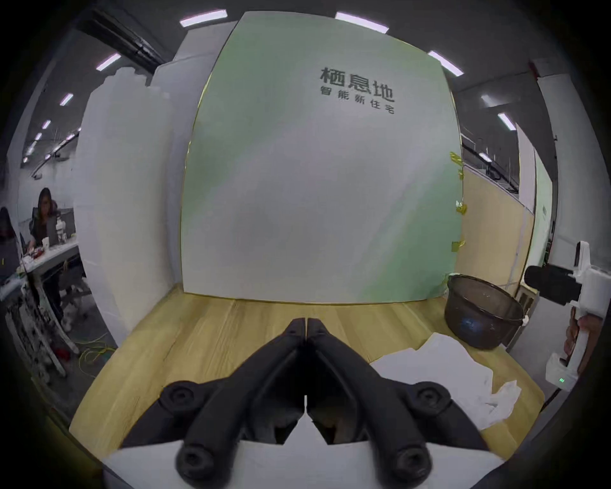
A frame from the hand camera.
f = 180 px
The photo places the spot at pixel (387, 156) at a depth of 557 mm.
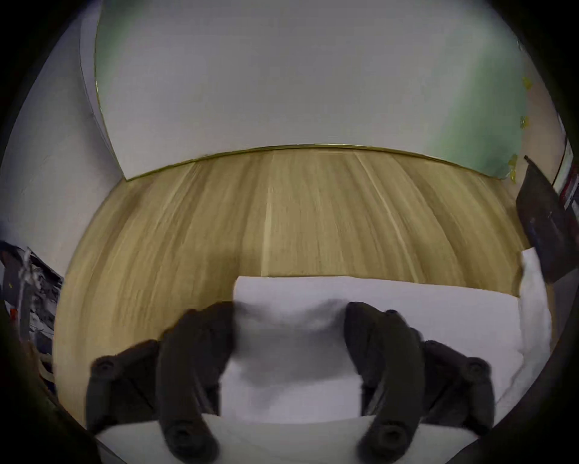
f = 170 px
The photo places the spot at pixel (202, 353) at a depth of 60 mm.
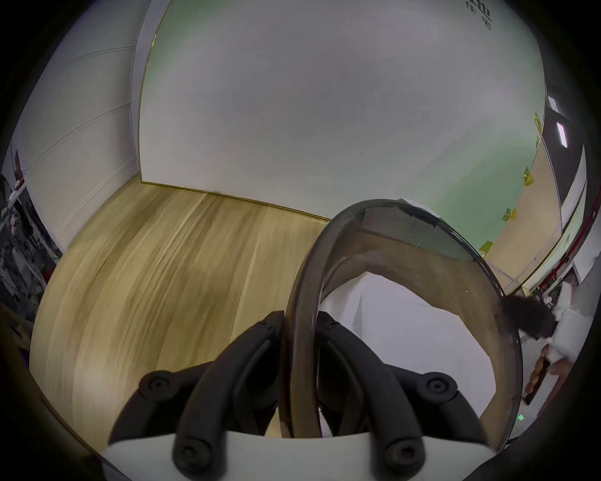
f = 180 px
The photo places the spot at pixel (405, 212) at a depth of 211 mm.
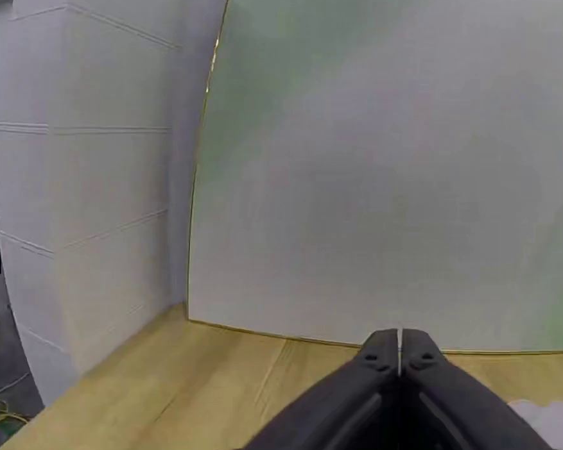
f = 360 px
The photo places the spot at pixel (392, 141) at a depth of 578 mm.
